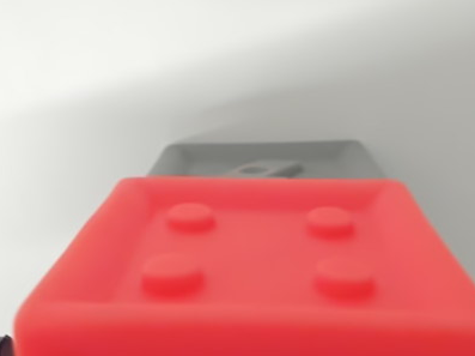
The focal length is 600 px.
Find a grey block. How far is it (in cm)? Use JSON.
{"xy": [328, 158], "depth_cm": 15.4}
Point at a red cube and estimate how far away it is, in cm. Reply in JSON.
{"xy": [230, 329], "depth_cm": 6.7}
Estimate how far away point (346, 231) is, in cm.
9.2
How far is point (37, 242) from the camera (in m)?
0.172
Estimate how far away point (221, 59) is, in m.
0.157
